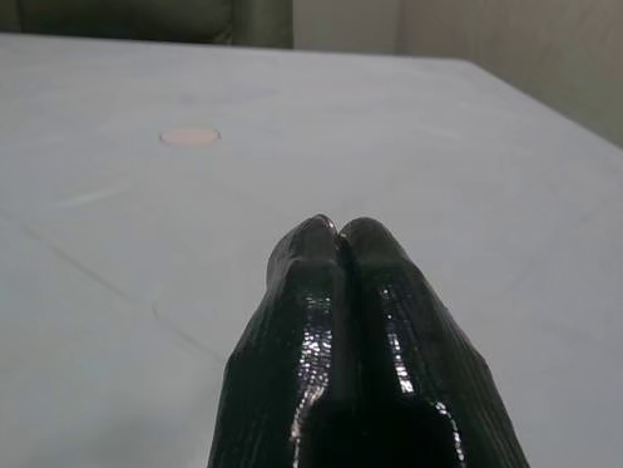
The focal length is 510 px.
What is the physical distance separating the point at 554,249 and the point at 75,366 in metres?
0.256

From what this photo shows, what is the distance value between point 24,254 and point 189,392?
13.3 cm

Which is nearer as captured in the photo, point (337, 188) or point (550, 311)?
point (550, 311)

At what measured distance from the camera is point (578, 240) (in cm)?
31.0

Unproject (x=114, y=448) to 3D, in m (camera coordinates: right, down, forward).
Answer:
(-0.064, 0.070, 0.166)

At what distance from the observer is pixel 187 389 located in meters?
0.189

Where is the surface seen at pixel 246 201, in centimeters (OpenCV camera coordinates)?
(-4.2, -2.1, 32.4)

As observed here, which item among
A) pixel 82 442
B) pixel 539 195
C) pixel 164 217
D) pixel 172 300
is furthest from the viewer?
pixel 539 195

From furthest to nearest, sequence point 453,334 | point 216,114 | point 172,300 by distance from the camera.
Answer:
point 216,114
point 172,300
point 453,334

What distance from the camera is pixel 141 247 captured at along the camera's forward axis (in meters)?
0.269

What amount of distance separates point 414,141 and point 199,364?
31.0 cm

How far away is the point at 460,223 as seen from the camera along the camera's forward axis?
31.7cm

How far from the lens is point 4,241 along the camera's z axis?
265 mm

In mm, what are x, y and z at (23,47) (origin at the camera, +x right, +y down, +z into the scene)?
(-490, -317, 832)

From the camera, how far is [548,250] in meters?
0.297

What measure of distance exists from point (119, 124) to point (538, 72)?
76.5 cm

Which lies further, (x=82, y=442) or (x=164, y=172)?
(x=164, y=172)

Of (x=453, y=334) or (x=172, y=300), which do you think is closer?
(x=453, y=334)

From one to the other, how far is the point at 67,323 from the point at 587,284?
25.2 centimetres

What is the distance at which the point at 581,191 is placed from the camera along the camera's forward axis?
1.236 feet

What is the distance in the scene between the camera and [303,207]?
322 millimetres

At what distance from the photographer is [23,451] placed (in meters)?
0.163

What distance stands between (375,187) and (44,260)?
212 millimetres
